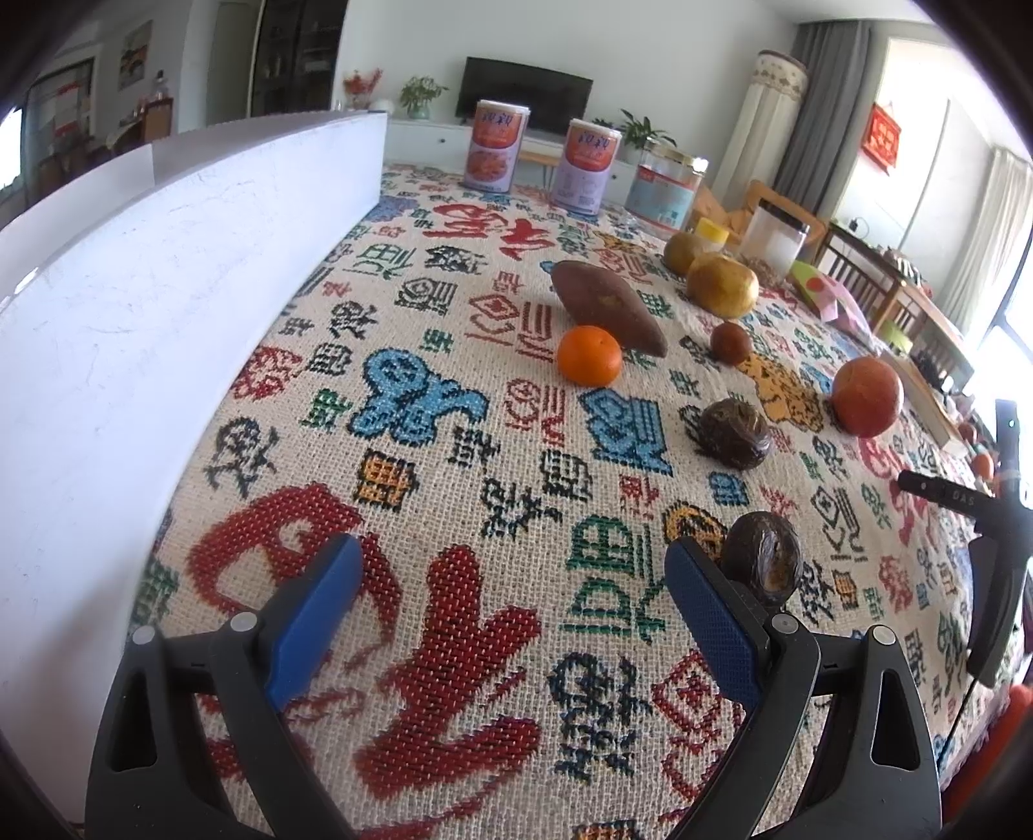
In this photo, which edge of the dark wrinkled fruit at (762, 566) faces toward the sweet potato at (607, 307): right or left?
left
Would the camera flash's light be weaker by the time it reached the small orange at (589, 356) than at the dark wrinkled fruit at (762, 566)?
yes
In a camera coordinate system whose z axis points into the scene, would the dark wrinkled fruit at (762, 566) sit at a higher z than the small brown fruit at (729, 342)?
no
Dragging the mouse pointer from the dark wrinkled fruit at (762, 566) to the small orange at (589, 356) in this image, which way would it move, left or right?
left
